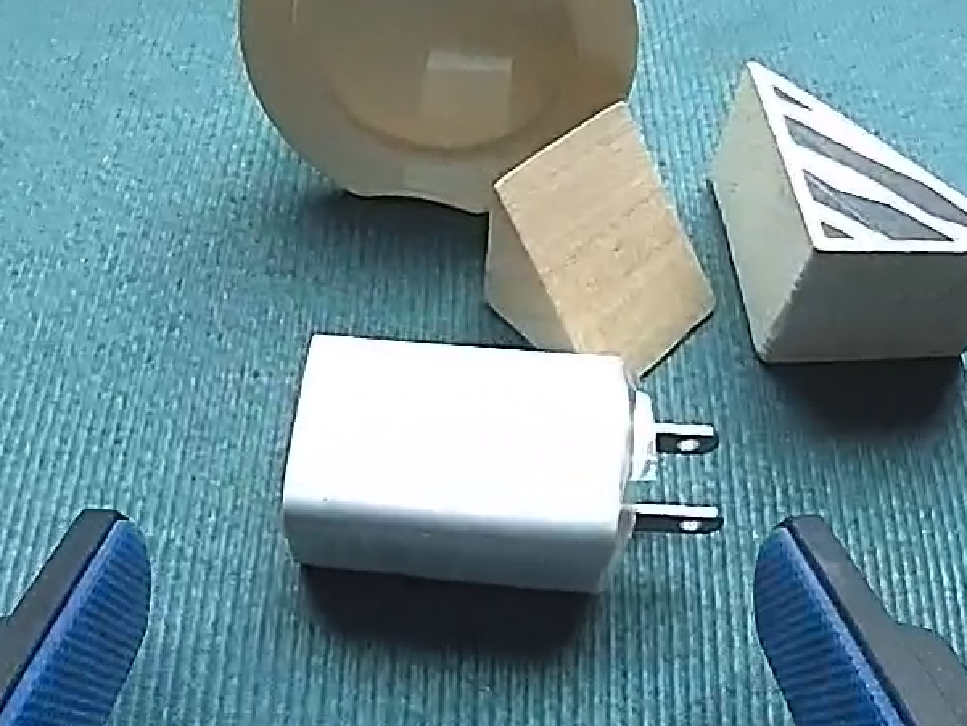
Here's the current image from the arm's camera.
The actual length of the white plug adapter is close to 5 centimetres.
